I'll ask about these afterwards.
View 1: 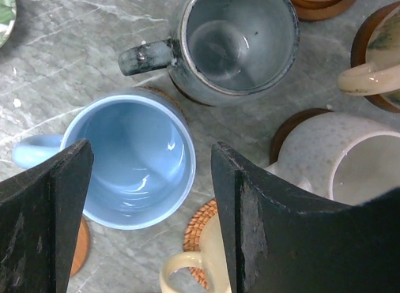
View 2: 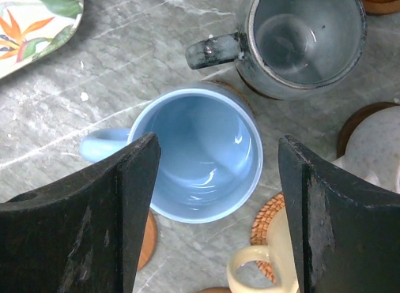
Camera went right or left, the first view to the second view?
left
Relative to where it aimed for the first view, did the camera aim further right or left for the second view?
left
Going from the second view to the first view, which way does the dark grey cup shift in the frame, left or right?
left
